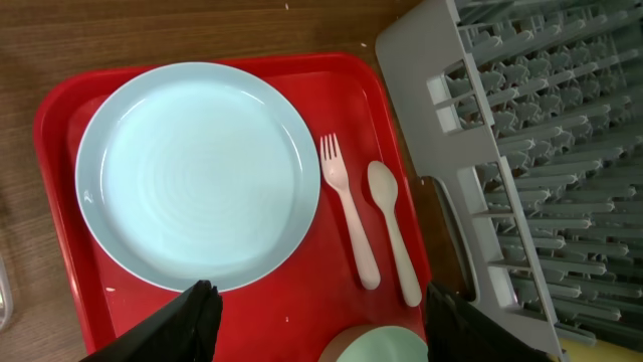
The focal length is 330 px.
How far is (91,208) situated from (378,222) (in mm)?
250

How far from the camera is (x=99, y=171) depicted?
0.241m

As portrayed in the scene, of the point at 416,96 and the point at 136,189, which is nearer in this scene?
the point at 136,189

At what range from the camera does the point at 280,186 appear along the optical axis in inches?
11.75

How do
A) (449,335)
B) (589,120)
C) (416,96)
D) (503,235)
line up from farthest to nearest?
(589,120) > (416,96) > (503,235) > (449,335)

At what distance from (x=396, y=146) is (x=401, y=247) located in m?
0.107

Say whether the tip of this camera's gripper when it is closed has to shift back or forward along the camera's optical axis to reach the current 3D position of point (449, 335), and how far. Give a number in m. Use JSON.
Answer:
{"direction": "back", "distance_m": 0.019}

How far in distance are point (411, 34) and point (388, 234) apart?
0.203m

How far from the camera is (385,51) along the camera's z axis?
354 mm

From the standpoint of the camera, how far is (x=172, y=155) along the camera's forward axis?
0.266m

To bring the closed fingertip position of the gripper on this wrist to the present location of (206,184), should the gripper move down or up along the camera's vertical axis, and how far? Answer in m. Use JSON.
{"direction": "up", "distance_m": 0.032}

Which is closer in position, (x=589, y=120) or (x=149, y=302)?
(x=149, y=302)

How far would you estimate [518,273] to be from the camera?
0.313 meters

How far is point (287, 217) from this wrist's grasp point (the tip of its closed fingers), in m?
0.202

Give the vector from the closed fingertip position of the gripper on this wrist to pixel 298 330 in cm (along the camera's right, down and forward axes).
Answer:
(-2.0, 10.1, 19.9)

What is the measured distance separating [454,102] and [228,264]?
0.823 feet

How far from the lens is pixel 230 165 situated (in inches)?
11.18

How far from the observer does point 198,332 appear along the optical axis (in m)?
0.081

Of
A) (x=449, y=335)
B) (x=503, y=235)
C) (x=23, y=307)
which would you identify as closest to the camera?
(x=449, y=335)

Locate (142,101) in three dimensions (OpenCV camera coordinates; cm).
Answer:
(-14.2, -6.4, 25.6)

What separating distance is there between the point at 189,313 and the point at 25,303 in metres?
0.235

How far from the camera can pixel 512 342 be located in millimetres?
60

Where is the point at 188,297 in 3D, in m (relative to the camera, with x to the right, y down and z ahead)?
(-0.033, 0.028, 0.079)

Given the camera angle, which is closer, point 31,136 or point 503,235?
point 31,136

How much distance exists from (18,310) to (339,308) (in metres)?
0.245

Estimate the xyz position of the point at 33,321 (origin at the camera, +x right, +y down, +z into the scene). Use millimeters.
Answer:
(-201, 97, 225)

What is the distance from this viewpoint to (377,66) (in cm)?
36.5
